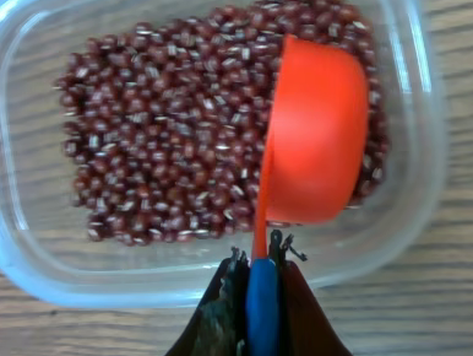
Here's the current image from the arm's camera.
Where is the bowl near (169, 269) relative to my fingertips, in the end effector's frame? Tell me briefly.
Go 5.2 cm left, 7.4 cm down and 8.2 cm forward.

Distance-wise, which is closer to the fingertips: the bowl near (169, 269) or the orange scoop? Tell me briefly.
Nearer: the orange scoop

